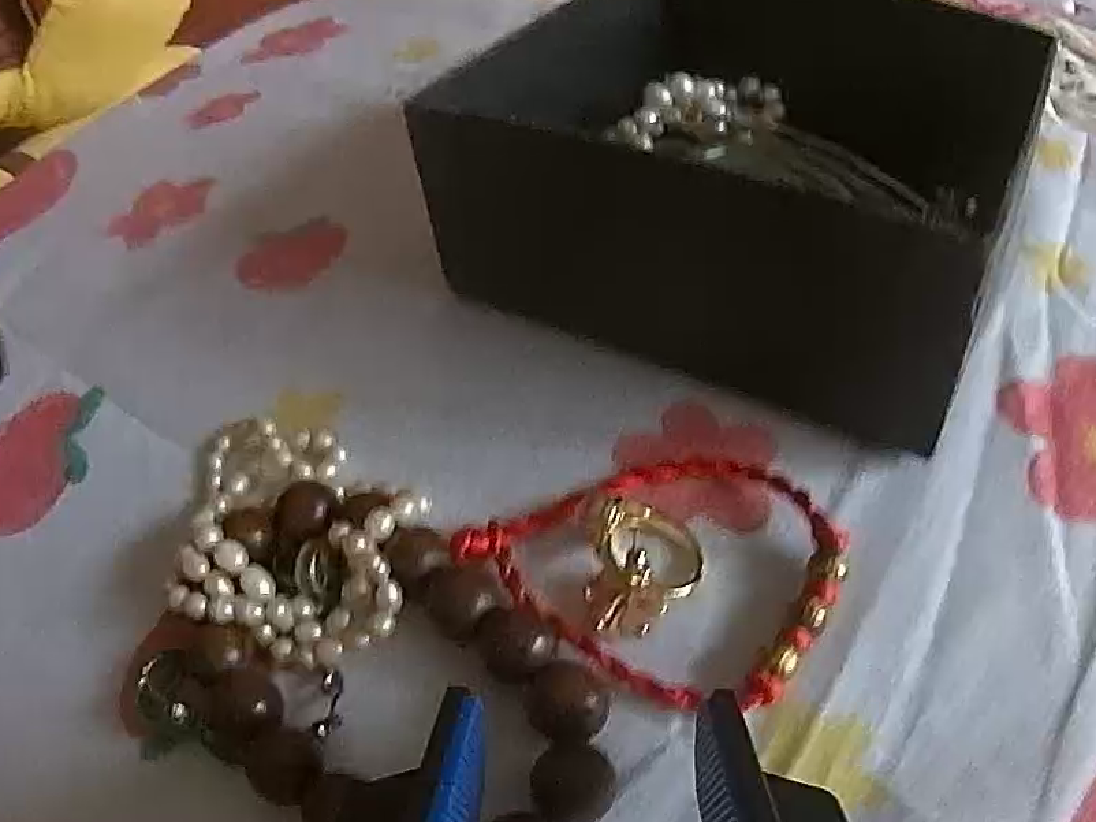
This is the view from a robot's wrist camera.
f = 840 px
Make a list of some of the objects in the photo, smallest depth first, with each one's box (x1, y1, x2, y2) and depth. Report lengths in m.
- white pearl necklace: [165, 417, 429, 673]; 0.144 m
- gold ring: [585, 495, 705, 636]; 0.149 m
- white pearl necklace: [609, 72, 786, 152]; 0.213 m

